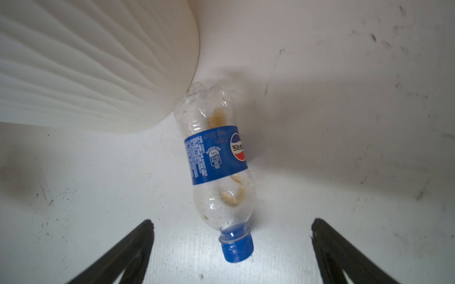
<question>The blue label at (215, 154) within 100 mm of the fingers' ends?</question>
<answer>Yes</answer>
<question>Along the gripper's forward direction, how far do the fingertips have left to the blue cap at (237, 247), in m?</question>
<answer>Looks like 0.023 m.</answer>
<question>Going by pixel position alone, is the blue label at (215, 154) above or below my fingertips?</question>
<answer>In the camera image, the blue label at (215, 154) is above the fingertips.</answer>
